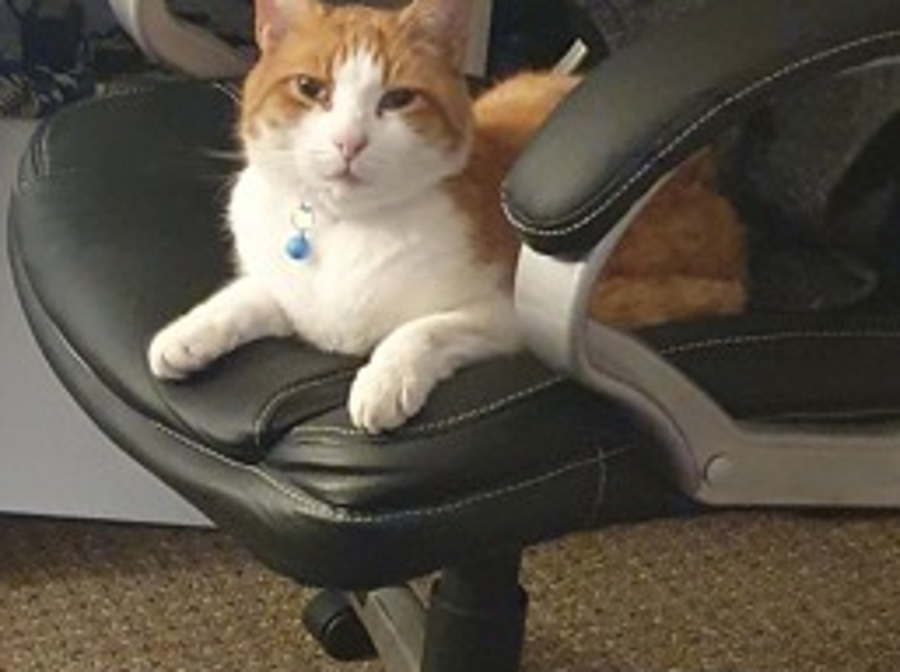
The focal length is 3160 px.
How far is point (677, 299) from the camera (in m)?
1.817
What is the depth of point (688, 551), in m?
2.609
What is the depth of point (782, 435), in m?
1.749
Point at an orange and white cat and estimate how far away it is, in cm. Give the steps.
Position in the image: (407, 201)
Edge pixels: (246, 159), (737, 285)
Size in the image = √((737 - 246)² + (285 - 159)²) = 507 px
True size ≈ 29.3 cm
Depth = focal length × true size / size in the image = 3160 × 29.3 / 507 = 182.6 cm
